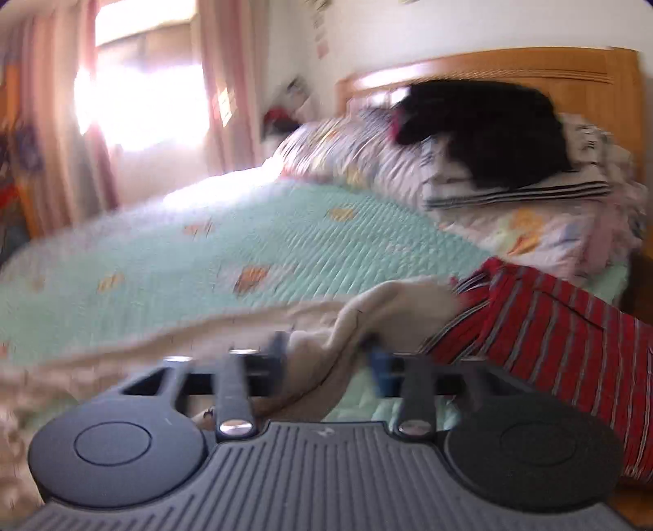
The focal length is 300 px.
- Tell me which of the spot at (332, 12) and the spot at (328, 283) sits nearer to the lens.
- The spot at (328, 283)
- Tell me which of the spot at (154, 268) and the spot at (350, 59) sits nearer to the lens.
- The spot at (154, 268)
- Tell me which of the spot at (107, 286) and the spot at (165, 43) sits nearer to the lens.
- The spot at (107, 286)
